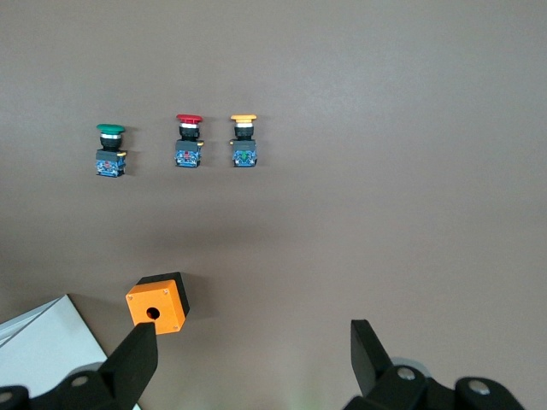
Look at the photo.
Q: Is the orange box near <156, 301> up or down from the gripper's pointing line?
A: In the tool frame, the vertical direction toward the orange box near <156, 301> is down.
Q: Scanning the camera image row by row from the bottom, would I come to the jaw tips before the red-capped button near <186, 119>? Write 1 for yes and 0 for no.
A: 1.
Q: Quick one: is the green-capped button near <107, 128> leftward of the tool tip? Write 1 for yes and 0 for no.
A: 1
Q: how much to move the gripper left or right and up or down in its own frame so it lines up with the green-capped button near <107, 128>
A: Move the gripper 23.8 centimeters left and 13.7 centimeters up.
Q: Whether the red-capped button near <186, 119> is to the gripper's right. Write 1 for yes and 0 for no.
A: 0
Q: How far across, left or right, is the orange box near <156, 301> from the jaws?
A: It comes to 17.4 centimeters left.
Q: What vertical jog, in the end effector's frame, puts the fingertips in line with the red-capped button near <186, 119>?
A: 15.0 centimeters up in the wrist view.
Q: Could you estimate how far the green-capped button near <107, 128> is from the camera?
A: It's about 49.2 centimeters away.
